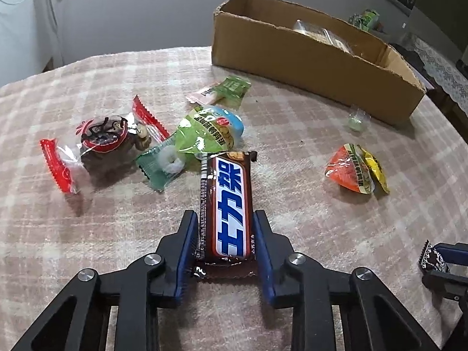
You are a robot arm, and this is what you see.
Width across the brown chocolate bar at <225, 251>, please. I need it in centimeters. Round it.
3
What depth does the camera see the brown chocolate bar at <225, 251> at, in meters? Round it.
0.10
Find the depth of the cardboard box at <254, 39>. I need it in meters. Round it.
0.20
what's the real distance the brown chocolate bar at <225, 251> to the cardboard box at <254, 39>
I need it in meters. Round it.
0.19
